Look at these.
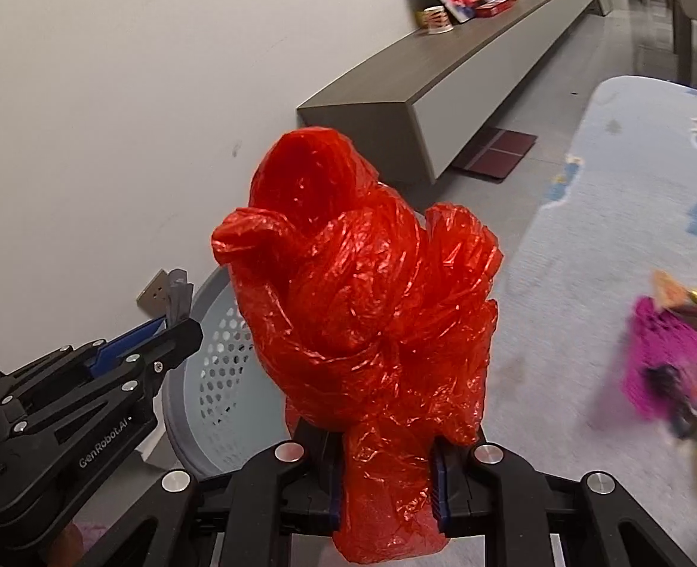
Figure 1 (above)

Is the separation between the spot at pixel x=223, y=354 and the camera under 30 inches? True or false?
True
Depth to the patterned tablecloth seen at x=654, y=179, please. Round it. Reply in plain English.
From the lens, the patterned tablecloth seen at x=654, y=179 is about 9 inches away.
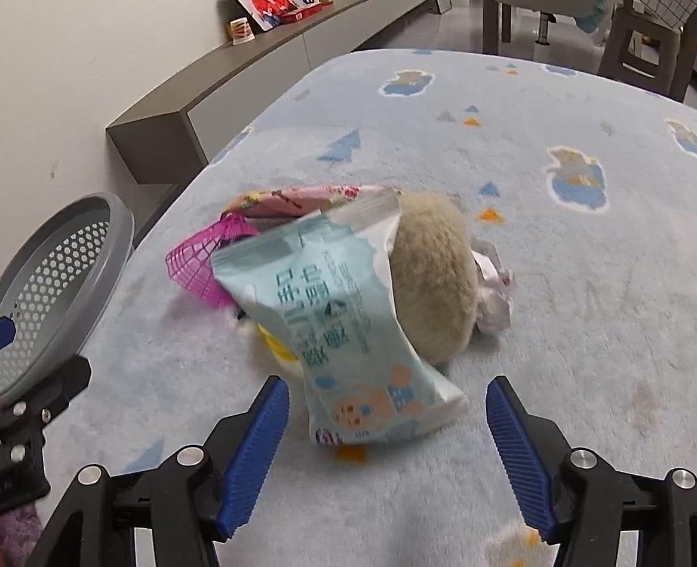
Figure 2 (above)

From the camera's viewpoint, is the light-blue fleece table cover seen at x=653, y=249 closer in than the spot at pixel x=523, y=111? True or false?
True
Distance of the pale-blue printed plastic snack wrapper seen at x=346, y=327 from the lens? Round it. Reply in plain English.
The pale-blue printed plastic snack wrapper seen at x=346, y=327 lies at roughly 5 inches from the camera.
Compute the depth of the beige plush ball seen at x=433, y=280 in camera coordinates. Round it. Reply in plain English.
The estimated depth of the beige plush ball seen at x=433, y=280 from the camera is 5 inches.
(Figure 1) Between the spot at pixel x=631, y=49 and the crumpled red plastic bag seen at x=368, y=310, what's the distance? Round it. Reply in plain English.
Taking depth into account, the spot at pixel x=631, y=49 and the crumpled red plastic bag seen at x=368, y=310 are 93 inches apart.
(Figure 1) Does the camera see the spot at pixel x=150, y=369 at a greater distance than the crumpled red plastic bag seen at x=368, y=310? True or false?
True
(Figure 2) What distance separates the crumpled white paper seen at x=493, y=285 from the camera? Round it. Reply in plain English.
The depth of the crumpled white paper seen at x=493, y=285 is 7 inches.
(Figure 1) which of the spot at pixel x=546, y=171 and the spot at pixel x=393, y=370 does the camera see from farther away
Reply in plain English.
Measured from the camera, the farther of the spot at pixel x=546, y=171 and the spot at pixel x=393, y=370 is the spot at pixel x=546, y=171.
